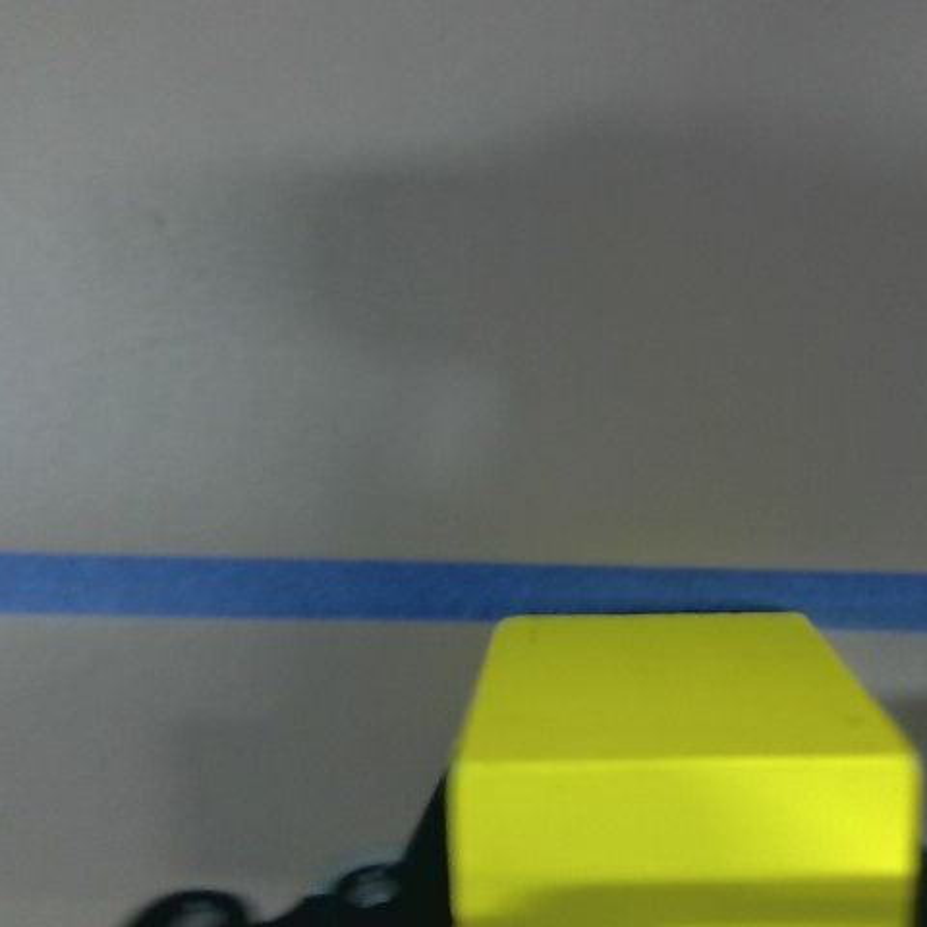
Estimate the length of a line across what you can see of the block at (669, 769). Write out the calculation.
True size: about 5.6 cm
Opposite edges: (450, 769), (922, 769)
Apparent size = 922 - 450 = 472 px
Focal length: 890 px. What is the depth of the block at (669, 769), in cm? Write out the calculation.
Depth = focal length * true size / apparent size = 890 * 5.6 / 472 = 10.6 cm
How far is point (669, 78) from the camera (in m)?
0.14
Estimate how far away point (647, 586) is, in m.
0.16
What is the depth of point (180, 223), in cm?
14.8
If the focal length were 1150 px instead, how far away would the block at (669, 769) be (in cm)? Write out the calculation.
Depth = focal length * true size / apparent size = 1150 * 5.6 / 472 = 13.6 cm
